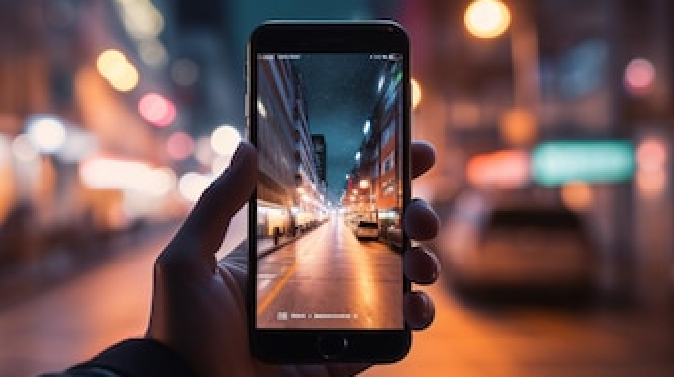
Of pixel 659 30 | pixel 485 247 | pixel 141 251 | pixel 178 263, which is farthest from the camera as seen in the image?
pixel 659 30

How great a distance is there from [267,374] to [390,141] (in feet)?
2.28

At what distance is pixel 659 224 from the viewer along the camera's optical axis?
1036 inches

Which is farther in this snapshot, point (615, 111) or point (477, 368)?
point (615, 111)

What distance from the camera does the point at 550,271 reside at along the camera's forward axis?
16.4 metres

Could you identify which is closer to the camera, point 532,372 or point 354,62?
point 354,62

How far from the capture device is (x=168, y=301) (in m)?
2.23

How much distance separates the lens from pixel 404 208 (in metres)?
2.49

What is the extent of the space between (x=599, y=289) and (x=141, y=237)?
56.4 ft

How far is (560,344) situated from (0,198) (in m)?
21.5

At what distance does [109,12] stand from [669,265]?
35063 millimetres

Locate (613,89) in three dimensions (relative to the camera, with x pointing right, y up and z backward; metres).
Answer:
(8.05, 2.88, -28.26)

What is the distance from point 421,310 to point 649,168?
998 inches

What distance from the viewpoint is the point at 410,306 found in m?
2.47

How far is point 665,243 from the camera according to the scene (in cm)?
2548

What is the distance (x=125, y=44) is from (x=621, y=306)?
4282 cm

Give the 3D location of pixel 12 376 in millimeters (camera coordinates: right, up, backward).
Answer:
(-2010, -1164, -5976)

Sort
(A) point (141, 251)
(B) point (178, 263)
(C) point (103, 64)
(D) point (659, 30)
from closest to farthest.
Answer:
(B) point (178, 263)
(A) point (141, 251)
(C) point (103, 64)
(D) point (659, 30)

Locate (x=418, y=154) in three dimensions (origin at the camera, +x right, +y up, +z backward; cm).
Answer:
(22, 9, -261)

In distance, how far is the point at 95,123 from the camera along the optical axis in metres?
16.6

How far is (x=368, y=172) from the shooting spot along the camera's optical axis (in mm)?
2622

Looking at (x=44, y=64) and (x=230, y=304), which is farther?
(x=44, y=64)

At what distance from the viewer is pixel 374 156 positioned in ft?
8.60
